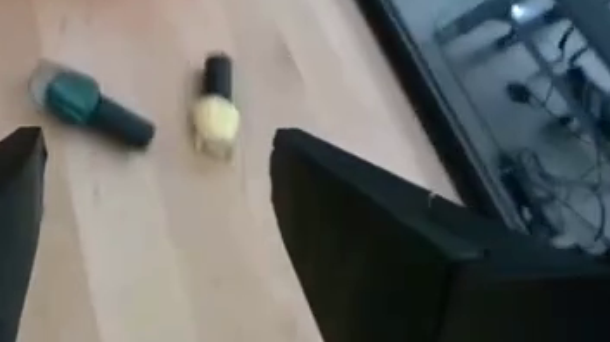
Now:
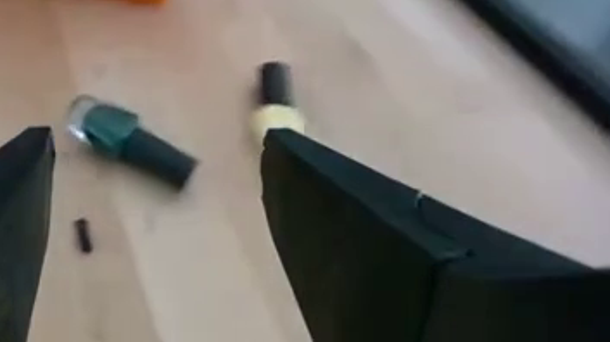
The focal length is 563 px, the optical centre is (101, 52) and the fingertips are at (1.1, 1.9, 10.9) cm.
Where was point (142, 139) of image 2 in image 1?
[105, 112]
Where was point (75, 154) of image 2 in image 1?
[34, 113]
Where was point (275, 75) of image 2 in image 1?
[223, 67]
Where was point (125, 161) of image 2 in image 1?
[82, 129]
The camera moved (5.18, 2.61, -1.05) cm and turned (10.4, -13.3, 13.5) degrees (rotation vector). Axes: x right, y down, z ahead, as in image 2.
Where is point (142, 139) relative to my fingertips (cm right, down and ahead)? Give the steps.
In image 1: (105, 112)
Lens distortion: small
Corrected for the turn = (105, 112) rotated by (-10.4, 13.3, -13.5) degrees = (268, 203)
Disparity in x = 268 - 142 = 126 px
Pixels from centre = 268 - 101 = 167 px
Depth = (focal length * move right - pixels from centre * move ahead) / disparity = (563 * 5.18 - 167 * (-1.05)) / 126 = (2916.34 - (-175.35)) / 126 = 3091.69 / 126 = 24.5 cm
Right of the camera = (x - centre x) * depth / focal length = (142 - 101) * 24.5 / 563 = 1.8 cm
Down from the camera = (y - centre y) * depth / focal length = (139 - 52) * 24.5 / 563 = 3.8 cm
Offset = (right, down, depth) - fingertips = (1.8, 3.8, 24.5) - (1.1, 1.9, 10.9) = (0.7, 1.9, 13.6) cm
If I closed now, would that point be between the fingertips? no
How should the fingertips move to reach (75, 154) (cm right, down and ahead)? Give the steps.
In image 1: (34, 113)
Lens distortion: small
Corrected for the turn = (34, 113) rotated by (-10.4, 13.3, -13.5) degrees = (194, 218)
Disparity in x = 194 - 75 = 119 px
Pixels from centre = 194 - 101 = 93 px
Depth = (focal length * move right - pixels from centre * move ahead) / disparity = (563 * 5.18 - 93 * (-1.05)) / 119 = (2916.34 - (-97.65)) / 119 = 3013.99 / 119 = 25.3 cm
Right of the camera = (x - centre x) * depth / focal length = (75 - 101) * 25.3 / 563 = -1.2 cm
Down from the camera = (y - centre y) * depth / focal length = (154 - 52) * 25.3 / 563 = 4.6 cm
Offset = (right, down, depth) - fingertips = (-1.2, 4.6, 25.3) - (1.1, 1.9, 10.9) = (-2.3, 2.7, 14.4) cm
If I closed now, would that point be between the fingertips? no
